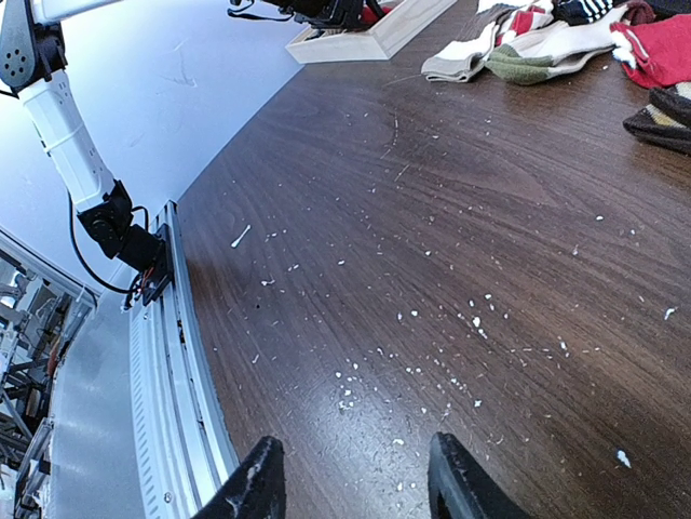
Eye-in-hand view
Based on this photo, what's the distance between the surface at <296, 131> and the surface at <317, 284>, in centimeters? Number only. 28
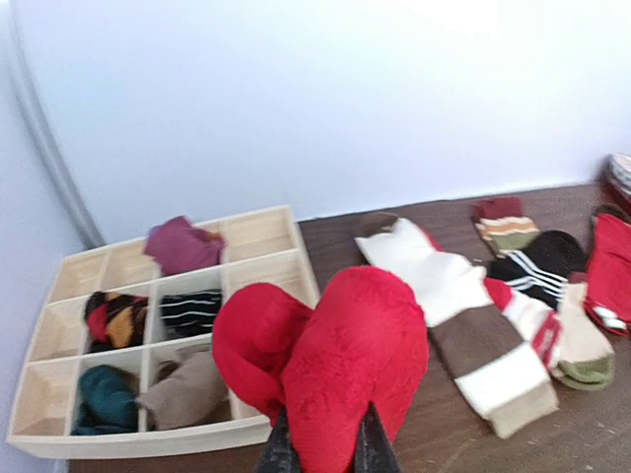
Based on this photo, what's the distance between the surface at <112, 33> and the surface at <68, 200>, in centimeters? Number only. 24
